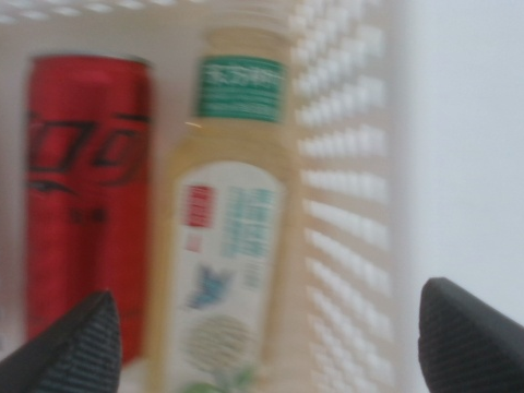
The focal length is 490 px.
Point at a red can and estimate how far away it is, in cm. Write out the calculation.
Location: (90, 103)
Endpoints: (28, 207), (149, 208)
Size in pixels = sqrt((149 - 28)**2 + (208 - 207)**2) = 121 px
True size ~ 5.1 cm
Depth = focal length * true size / size in pixels = 490 * 5.1 / 121 = 20.7 cm
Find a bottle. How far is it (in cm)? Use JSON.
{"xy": [226, 201], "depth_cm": 19.6}
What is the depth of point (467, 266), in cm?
26.8
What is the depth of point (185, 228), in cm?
19.9
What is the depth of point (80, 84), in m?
0.207
